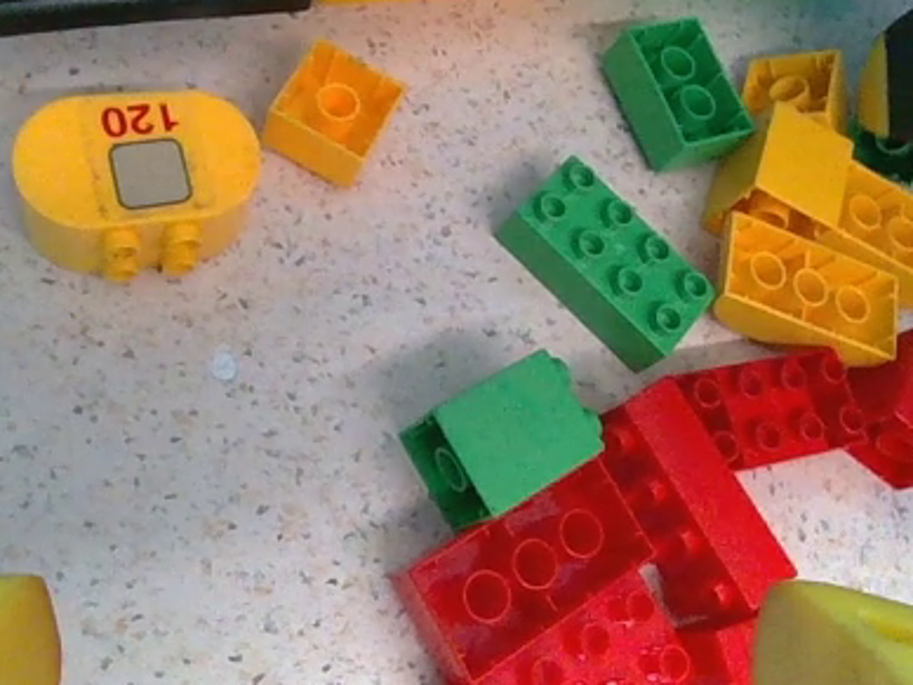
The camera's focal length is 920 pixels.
An arm moving in from the image's left side grabs the first object it reaches horizontally. Which is it, the green brick seen at (521,439) or the small yellow brick seen at (337,114)? the small yellow brick
Suppose the green brick seen at (521,439) stays put and the small yellow brick seen at (337,114) gets nudged toward it. Seen from the camera, does the small yellow brick seen at (337,114) slide left or right? right
